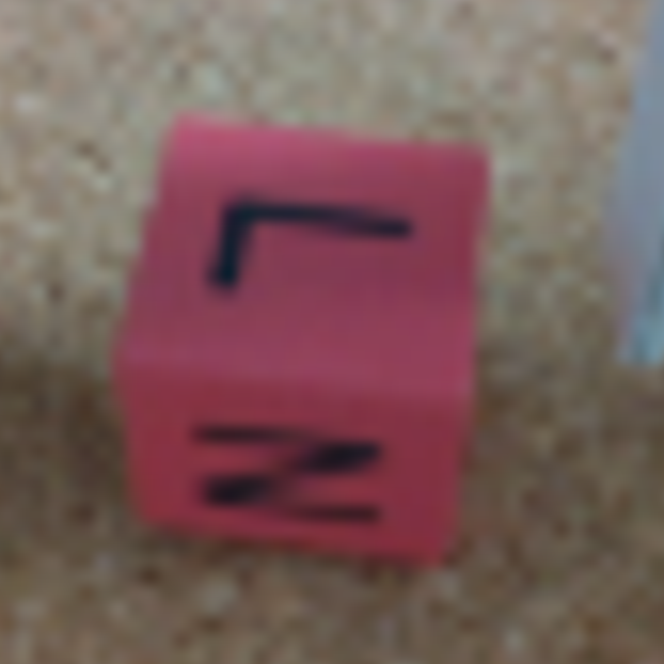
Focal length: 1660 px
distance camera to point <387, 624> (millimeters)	181
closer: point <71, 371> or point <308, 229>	point <308, 229>
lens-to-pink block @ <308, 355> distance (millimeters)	161
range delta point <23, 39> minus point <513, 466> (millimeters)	41
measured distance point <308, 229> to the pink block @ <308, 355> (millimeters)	16
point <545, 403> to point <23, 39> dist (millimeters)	92
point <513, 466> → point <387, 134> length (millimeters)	54
